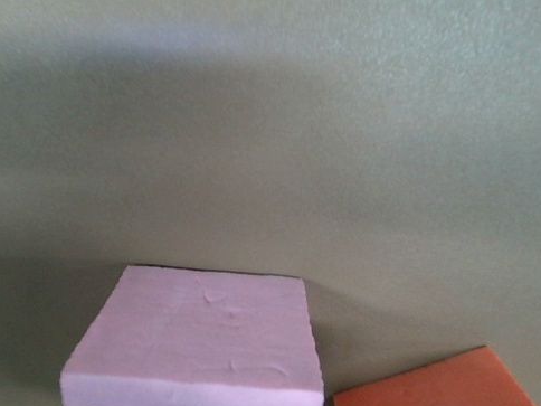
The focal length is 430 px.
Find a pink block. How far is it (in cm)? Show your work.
Position in the image: (191, 381)
Edge pixels: (62, 383), (321, 383)
Size in pixels = 321 - 62 = 259 px
Actual size ≈ 5.9 cm
Distance from the camera = focal length * actual size / size in pixels = 430 * 5.9 / 259 = 9.8 cm
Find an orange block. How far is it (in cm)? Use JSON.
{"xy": [462, 399], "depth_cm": 14.2}
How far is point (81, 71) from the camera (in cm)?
13.3
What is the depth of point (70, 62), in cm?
13.2
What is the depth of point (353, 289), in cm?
15.2
